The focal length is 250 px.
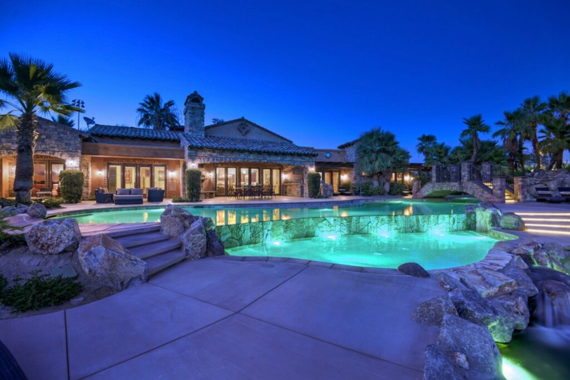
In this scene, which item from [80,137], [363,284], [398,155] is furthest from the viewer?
[398,155]

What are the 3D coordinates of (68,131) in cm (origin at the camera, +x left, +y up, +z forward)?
(1198, 326, 1405)

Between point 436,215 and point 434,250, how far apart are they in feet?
9.18

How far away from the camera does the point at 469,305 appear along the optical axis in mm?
2484

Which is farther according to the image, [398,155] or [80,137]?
[398,155]

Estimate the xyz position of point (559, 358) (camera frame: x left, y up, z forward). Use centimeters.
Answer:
(-276, -169, 256)

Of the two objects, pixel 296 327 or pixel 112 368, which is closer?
pixel 112 368

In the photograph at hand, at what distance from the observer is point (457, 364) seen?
5.69 ft

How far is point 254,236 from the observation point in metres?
7.58

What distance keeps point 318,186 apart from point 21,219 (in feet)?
48.7

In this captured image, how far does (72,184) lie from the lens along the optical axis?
13.0 metres

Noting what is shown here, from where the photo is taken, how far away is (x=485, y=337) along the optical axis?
6.33 ft

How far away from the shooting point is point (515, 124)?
20.2 meters

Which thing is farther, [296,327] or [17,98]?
[17,98]

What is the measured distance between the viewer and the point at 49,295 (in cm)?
271

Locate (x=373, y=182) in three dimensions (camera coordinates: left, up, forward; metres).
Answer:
(-8.00, 0.71, 23.06)

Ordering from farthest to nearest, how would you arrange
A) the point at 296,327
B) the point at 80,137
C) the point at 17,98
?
the point at 80,137
the point at 17,98
the point at 296,327

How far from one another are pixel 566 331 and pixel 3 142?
21.1 meters

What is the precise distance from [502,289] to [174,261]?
465 centimetres

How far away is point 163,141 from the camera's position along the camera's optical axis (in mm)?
17328

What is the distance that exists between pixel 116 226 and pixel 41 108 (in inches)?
355

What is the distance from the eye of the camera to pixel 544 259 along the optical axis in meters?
5.07

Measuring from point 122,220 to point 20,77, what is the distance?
6.48m
